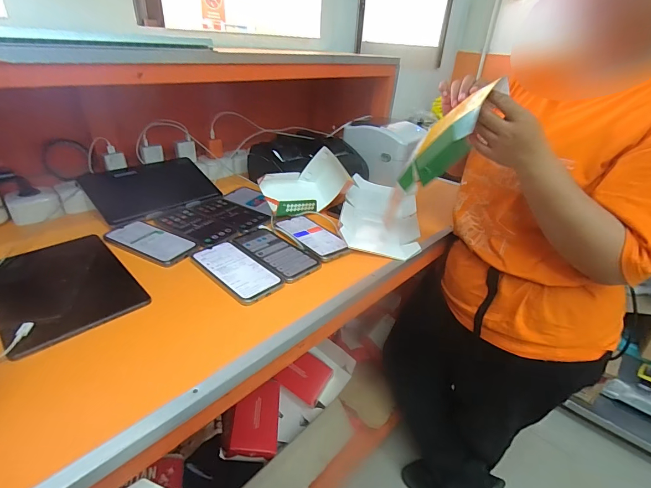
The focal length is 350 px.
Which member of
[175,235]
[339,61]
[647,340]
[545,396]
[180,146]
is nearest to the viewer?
[175,235]

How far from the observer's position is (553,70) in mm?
713

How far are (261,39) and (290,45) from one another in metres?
0.17

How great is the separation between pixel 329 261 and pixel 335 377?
54.0 centimetres

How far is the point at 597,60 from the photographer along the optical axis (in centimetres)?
64.7

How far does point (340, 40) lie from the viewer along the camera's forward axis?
1255 mm

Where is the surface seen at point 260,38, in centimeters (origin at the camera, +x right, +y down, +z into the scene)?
(-19.2, -60.6, 102.4)

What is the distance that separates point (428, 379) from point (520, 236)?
21.41 inches

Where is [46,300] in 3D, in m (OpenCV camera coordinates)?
(-0.379, 0.077, 0.472)

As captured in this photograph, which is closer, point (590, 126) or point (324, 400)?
point (590, 126)

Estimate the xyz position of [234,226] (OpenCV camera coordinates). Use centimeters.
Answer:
(-18.6, -3.6, 70.9)

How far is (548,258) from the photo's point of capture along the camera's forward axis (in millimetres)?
595

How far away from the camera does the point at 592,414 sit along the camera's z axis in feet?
4.30

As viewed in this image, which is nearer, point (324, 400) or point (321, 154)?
point (321, 154)

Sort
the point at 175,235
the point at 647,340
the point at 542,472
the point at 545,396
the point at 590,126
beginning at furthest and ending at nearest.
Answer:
the point at 542,472, the point at 647,340, the point at 545,396, the point at 175,235, the point at 590,126

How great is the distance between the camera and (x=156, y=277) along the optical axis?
21.72 inches

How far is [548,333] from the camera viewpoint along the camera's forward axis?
0.62 m

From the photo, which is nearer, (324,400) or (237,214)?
(237,214)

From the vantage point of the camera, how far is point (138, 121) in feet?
2.67

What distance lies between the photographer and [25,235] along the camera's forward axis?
63.8 centimetres

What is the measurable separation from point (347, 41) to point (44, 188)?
1079 millimetres

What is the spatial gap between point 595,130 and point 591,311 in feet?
0.99

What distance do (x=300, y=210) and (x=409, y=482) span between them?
0.99 metres
